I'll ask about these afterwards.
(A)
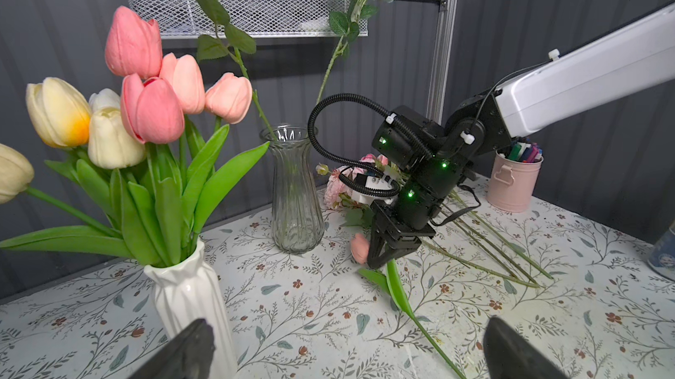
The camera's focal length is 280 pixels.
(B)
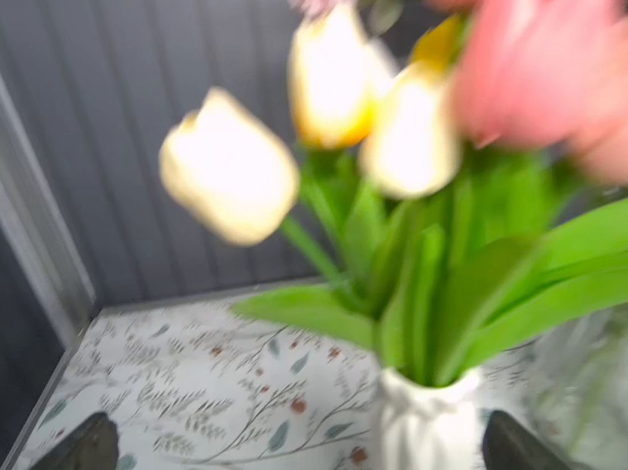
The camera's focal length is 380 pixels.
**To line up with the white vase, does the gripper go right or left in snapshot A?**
left

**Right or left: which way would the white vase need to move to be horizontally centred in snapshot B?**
left

